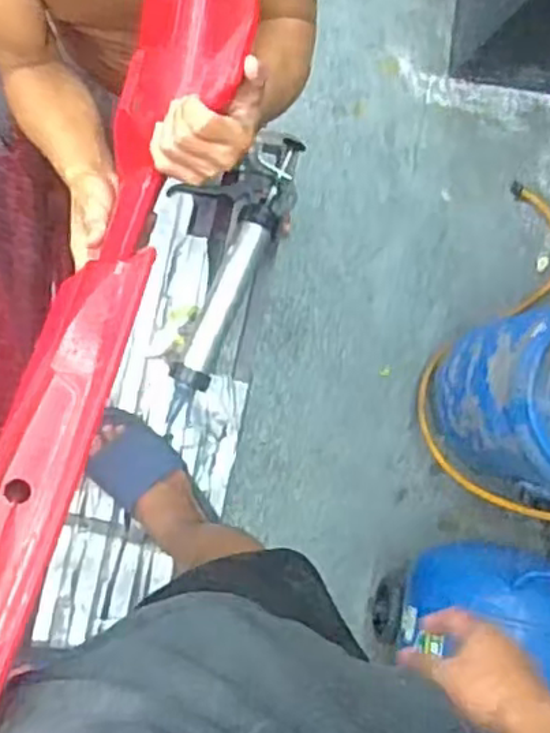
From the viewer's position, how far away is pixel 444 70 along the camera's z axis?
2.151 m

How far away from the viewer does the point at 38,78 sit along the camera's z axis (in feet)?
3.010

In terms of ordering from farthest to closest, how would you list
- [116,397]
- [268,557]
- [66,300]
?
1. [116,397]
2. [268,557]
3. [66,300]

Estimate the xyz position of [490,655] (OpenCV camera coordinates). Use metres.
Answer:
(0.155, 0.211, 0.610)

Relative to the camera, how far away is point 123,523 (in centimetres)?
126.3

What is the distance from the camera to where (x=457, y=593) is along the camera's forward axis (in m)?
1.648

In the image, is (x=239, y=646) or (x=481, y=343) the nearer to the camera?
(x=239, y=646)

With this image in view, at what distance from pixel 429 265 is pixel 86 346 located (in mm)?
1591

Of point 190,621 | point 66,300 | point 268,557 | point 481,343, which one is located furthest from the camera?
point 481,343

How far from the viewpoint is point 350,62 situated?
79.50 inches

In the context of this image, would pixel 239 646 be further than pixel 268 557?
No

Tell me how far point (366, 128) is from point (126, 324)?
1.591 m

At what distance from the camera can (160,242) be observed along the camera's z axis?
1.290 meters

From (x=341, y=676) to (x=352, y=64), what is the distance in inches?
70.45

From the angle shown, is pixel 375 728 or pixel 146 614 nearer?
pixel 375 728

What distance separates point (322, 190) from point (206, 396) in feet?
2.967

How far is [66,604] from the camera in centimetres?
124.2

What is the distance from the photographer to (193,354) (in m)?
1.272

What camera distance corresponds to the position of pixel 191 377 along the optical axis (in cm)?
124.6

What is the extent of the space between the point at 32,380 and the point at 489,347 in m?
1.282

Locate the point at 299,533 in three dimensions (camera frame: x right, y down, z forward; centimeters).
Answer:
(5.6, 41.4, 201.8)

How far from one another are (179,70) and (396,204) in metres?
1.400

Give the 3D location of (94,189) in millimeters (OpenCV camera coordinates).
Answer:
(-190, -187, 823)
